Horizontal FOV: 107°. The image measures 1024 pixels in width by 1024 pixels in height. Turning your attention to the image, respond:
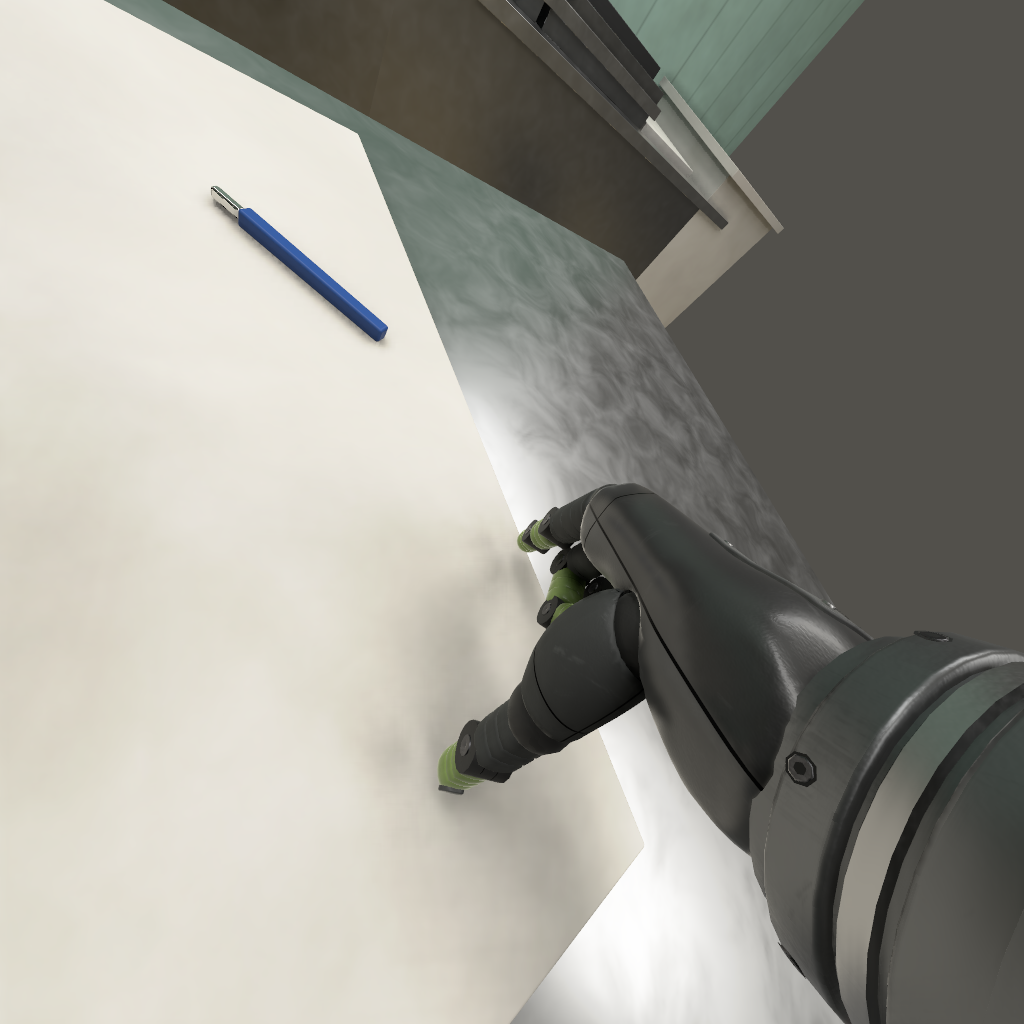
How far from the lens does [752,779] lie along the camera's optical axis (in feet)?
0.192

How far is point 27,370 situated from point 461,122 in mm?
1887

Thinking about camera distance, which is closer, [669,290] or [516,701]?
[516,701]

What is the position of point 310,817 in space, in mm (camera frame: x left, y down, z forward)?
(73, 111, 137)

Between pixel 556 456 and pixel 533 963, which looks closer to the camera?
pixel 533 963

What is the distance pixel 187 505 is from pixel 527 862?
21.6 cm

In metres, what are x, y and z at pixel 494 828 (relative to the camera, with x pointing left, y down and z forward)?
(0.008, 0.142, 0.168)

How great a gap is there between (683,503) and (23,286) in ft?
1.699

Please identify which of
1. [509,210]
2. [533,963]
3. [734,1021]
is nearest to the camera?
[533,963]

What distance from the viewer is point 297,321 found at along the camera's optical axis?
0.752 feet

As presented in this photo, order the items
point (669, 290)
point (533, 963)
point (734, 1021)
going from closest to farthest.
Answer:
point (533, 963)
point (734, 1021)
point (669, 290)

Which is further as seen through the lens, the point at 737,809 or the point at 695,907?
the point at 695,907

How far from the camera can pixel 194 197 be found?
0.227 meters

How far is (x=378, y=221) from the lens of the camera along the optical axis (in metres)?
0.322

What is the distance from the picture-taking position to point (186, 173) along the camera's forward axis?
232mm

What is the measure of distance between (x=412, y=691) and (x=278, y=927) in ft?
0.259

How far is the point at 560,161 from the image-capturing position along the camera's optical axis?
1.660m

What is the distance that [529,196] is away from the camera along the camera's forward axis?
68.86 inches

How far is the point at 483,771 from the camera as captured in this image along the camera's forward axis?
12.8cm

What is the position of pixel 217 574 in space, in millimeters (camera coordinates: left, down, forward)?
(120, 25, 153)

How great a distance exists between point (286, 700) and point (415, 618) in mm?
62

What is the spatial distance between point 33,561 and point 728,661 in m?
0.209

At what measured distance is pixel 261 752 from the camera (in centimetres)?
13.7
